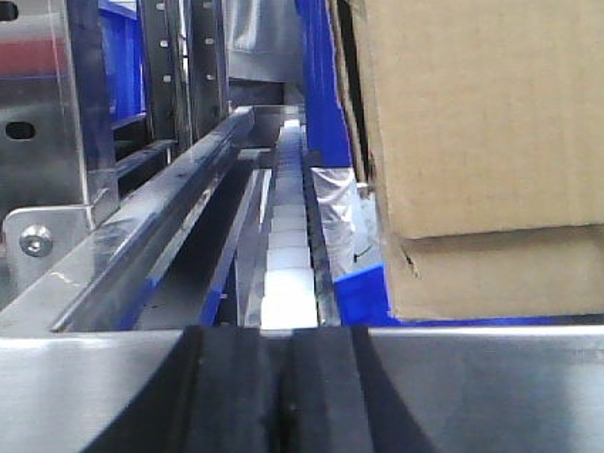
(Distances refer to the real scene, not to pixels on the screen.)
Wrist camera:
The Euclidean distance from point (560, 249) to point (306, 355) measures 7.0 inches.
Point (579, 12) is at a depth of 8.6 inches.
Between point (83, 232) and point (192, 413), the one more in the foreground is point (192, 413).
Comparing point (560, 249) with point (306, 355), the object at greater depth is point (560, 249).
